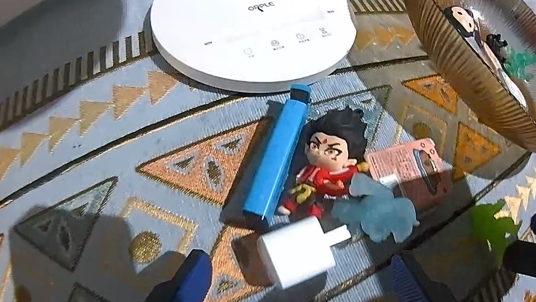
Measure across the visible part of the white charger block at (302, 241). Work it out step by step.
True size ≈ 2.6 cm
Endpoints: (295, 222), (317, 275)
Size in the image = √((317 − 295)² + (275 − 222)²) = 57 px
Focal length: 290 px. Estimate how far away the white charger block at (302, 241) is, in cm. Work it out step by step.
Distance = focal length × true size ÷ size in the image = 290 × 2.6 ÷ 57 = 13.2 cm
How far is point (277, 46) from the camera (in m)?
0.173
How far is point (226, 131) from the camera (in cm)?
16.5
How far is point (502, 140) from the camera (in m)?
0.227
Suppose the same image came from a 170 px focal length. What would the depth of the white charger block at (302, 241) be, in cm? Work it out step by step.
Distance = focal length × true size ÷ size in the image = 170 × 2.6 ÷ 57 = 7.8 cm
